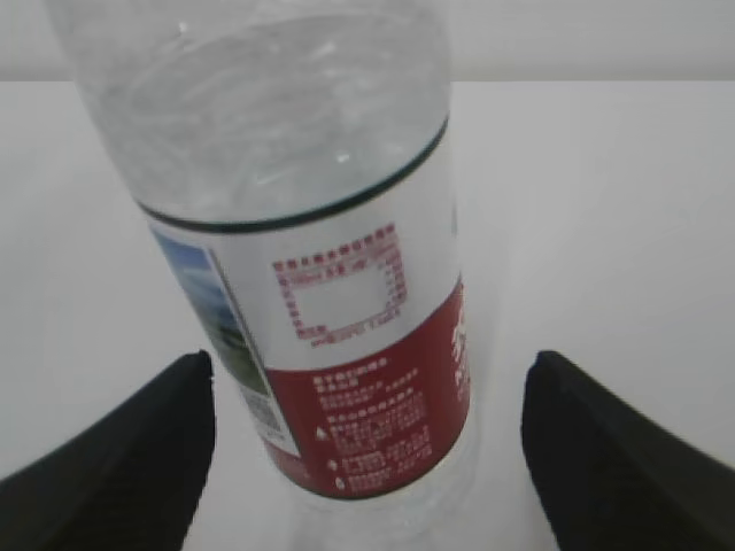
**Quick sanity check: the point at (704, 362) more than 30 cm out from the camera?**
no

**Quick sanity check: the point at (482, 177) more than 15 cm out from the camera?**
yes

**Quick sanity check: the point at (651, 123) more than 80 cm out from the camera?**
no

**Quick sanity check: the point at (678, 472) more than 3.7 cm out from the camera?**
yes

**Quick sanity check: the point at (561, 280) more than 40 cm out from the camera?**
no

